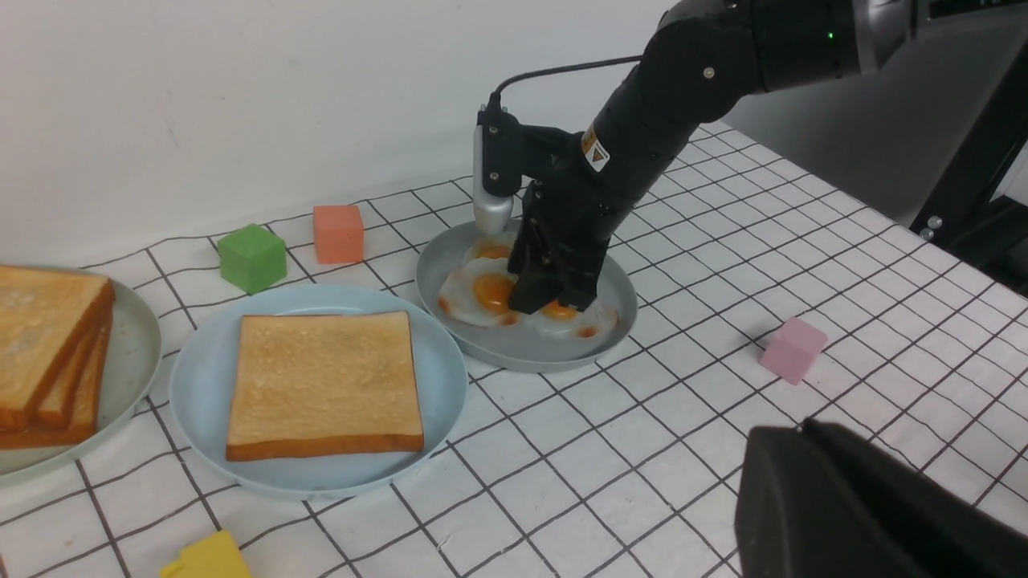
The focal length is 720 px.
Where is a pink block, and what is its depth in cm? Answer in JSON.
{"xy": [801, 339], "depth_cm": 61.8}
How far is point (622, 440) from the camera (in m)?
0.53
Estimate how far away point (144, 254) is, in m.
0.60
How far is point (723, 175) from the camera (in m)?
0.94
